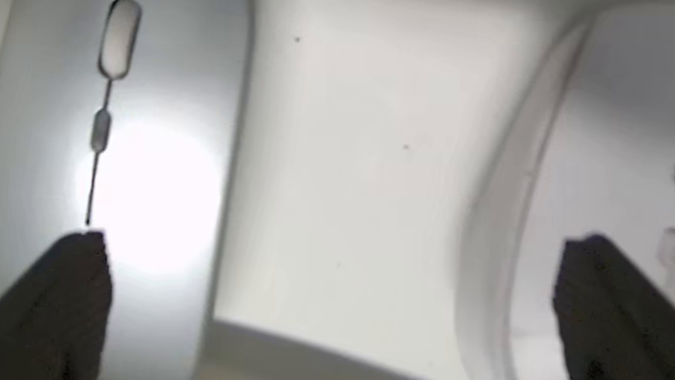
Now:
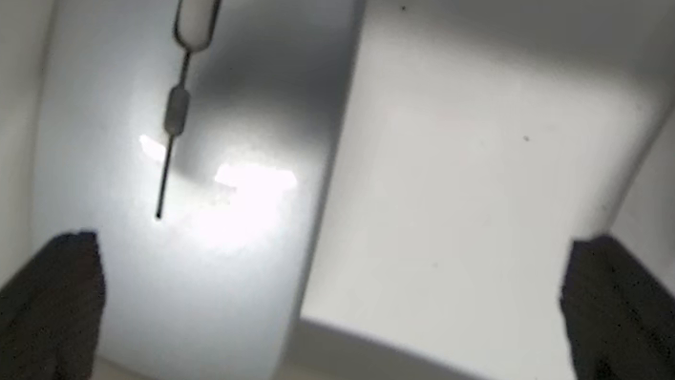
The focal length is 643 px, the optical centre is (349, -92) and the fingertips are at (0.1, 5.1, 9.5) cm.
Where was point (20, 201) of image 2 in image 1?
out of view
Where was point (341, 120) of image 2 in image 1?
[240, 137]
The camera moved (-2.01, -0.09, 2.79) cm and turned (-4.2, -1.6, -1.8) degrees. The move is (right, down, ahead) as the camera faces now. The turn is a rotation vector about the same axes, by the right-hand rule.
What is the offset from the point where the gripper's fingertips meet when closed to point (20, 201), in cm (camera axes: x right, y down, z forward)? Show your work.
Same point in image 1: out of view, so can't triangulate
Depth by eye ≈ 12.9 cm
Right of the camera ≈ -6.6 cm
Down from the camera ≈ 5.5 cm
Offset = (right, down, depth) - fingertips = (-6.6, 5.5, 12.9) - (0.1, 5.1, 9.5) = (-6.7, 0.4, 3.4) cm
Is that point where the fingertips would close? no
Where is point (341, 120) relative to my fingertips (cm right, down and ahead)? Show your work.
Same point in image 1: (240, 137)
Lens distortion: small
Corrected for the turn = (240, 137) rotated by (4.2, 1.6, 1.8) degrees = (254, 81)
Disparity in x = 254 - 341 = -87 px
Pixels from centre = 254 - 349 = -95 px
Depth = (focal length · move right - pixels from centre · move ahead) / disparity = (643 · (-2.01) - (-95) · 2.79) / (-87) = (-1292.43 - (-265.05)) / (-87) = -1027.38 / (-87) = 11.8 cm
Right of the camera ≈ -0.1 cm
Down from the camera ≈ 3.6 cm
Offset = (right, down, depth) - fingertips = (-0.1, 3.6, 11.8) - (0.1, 5.1, 9.5) = (-0.2, -1.5, 2.3) cm
Is that point where the fingertips would close? no
